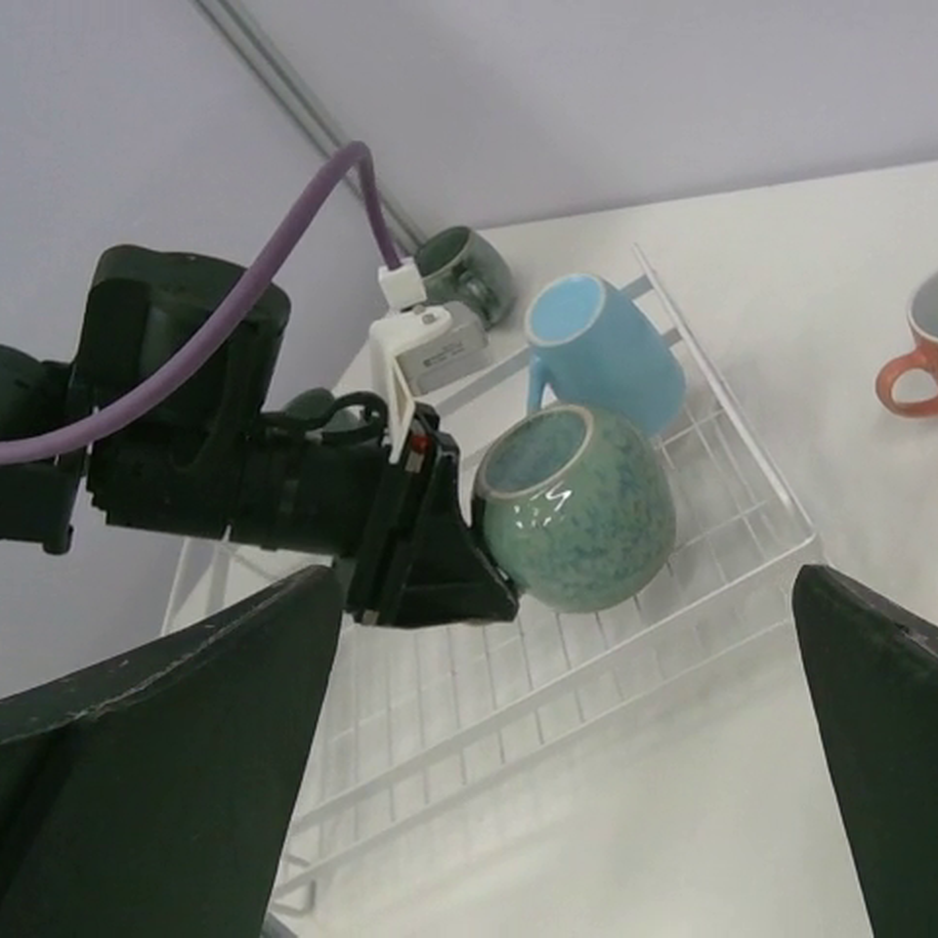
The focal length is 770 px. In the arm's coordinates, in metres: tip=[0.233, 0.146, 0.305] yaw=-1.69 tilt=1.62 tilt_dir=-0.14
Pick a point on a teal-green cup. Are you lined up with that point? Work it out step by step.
Teal-green cup: pixel (573, 509)
Spot straight below the gripper: (883, 918)
Gap right in the image ≈ -0.077 m
Gap up in the image ≈ 0.156 m
Image right, in the arm's axes = (cos(yaw), sin(yaw)) = (cos(-1.69), sin(-1.69)) = (-0.119, -0.993)
Image up, in the arm's axes = (-sin(yaw), cos(yaw)) = (0.993, -0.119)
Move = gap right × image right + gap up × image up = -0.077 × (-0.119, -0.993) + 0.156 × (0.993, -0.119) = (0.164, 0.058) m
Target = tip + move = (0.233, 0.146) + (0.164, 0.058) = (0.397, 0.204) m
Distance to move = √(0.164² + 0.058²) = 0.174 m
Lined up (within 0.02 m)? 0.174 ≥ 0.02, so no
